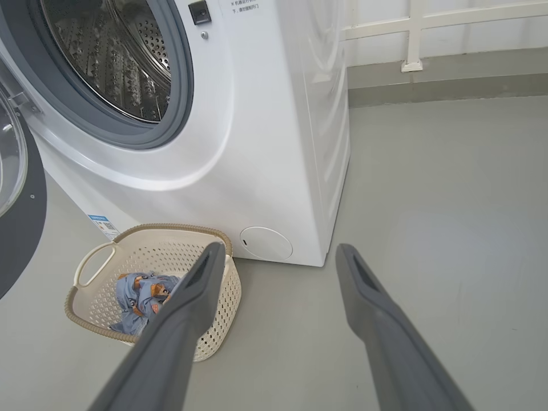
Checking: how far is the round cap @ (266, 242) from my camera right now? (in m) Reply in plain English. Answer: I'd say 0.528 metres.
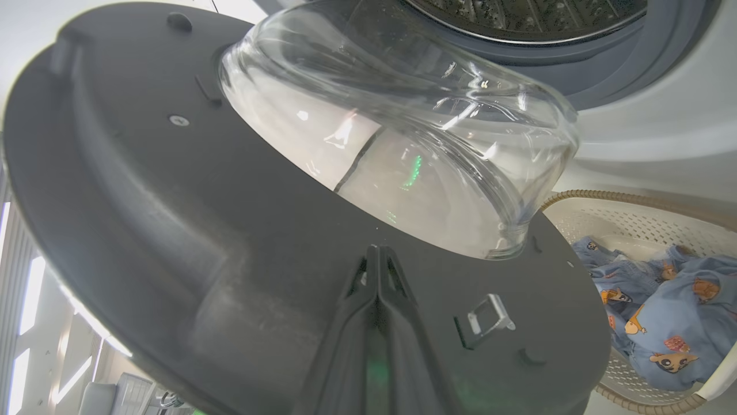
Checking: how far is the spot at pixel (635, 381) from my camera right now? (in m) Reply in plain English. Answer: I'd say 0.312 metres.
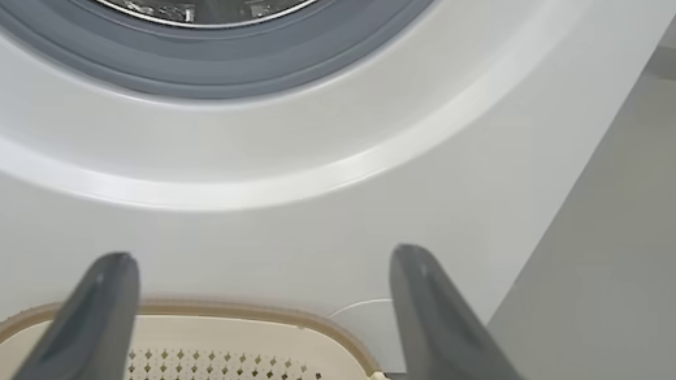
Checking: how far is the cream basket @ (284, 352) from my camera right now? (in m) Reply in plain English. Answer: I'd say 0.503 metres.
